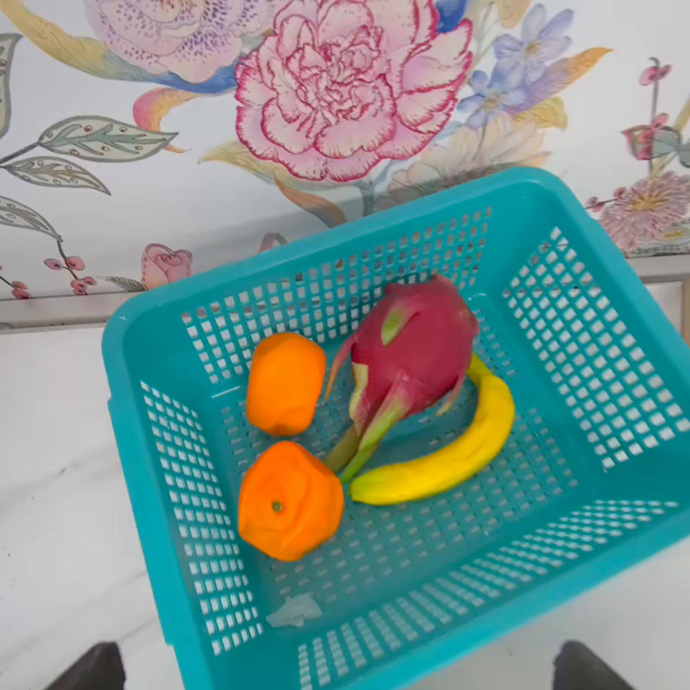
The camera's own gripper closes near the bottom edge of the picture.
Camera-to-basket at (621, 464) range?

roughly 14.0 inches

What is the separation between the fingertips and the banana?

roughly 10.2 inches

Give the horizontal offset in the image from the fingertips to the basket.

8.6 inches right

